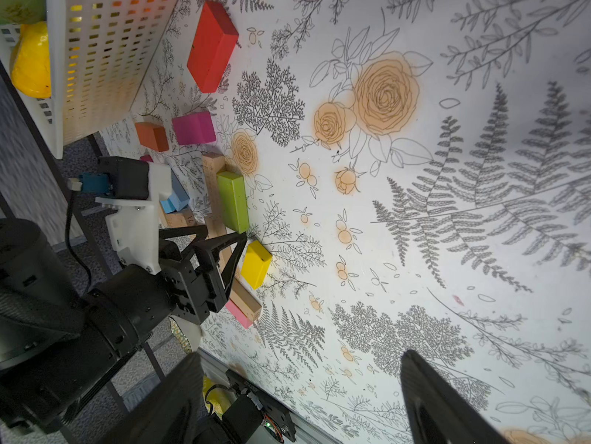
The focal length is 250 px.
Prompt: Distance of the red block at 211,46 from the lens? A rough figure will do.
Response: The depth is 21 centimeters.

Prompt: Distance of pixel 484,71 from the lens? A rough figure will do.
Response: The depth is 12 centimeters.

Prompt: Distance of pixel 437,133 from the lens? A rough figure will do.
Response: The depth is 14 centimeters.

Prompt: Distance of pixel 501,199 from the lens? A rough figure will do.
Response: The depth is 13 centimeters.

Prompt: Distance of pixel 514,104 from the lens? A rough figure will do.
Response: The depth is 11 centimeters.

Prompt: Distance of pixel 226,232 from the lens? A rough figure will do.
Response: The depth is 31 centimeters.

